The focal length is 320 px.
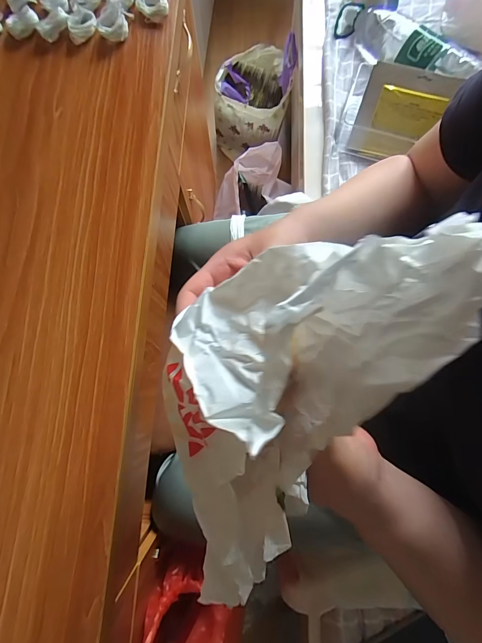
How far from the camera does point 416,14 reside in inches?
27.83

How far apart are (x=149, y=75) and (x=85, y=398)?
295mm

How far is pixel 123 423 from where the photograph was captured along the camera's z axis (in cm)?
23.2

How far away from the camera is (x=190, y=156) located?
2.759 ft

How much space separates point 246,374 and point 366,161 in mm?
687

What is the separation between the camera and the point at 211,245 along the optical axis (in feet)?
1.737

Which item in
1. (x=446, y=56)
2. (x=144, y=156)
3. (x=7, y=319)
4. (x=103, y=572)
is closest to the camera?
(x=103, y=572)

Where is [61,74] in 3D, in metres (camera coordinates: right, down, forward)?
(-0.171, -0.235, 0.290)

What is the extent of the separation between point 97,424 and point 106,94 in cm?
29.1

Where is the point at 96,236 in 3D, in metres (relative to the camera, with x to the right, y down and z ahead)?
(-0.122, -0.072, 0.260)

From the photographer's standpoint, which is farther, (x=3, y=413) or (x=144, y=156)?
(x=144, y=156)

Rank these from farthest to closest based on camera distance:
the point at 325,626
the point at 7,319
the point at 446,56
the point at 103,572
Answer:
the point at 446,56 > the point at 325,626 > the point at 7,319 > the point at 103,572

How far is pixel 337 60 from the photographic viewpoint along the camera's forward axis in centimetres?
67.8

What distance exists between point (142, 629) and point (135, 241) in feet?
1.482

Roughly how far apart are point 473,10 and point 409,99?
28.2 centimetres

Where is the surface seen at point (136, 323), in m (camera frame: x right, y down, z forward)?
(-0.082, 0.001, 0.245)

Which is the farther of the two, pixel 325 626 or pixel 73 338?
pixel 325 626

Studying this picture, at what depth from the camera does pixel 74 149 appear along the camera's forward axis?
0.276m

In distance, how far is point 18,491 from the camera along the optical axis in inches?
8.78

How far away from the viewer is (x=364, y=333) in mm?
140

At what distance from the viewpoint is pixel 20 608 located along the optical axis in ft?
0.698

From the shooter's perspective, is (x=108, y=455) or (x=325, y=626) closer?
(x=108, y=455)

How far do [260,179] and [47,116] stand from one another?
69.1 centimetres
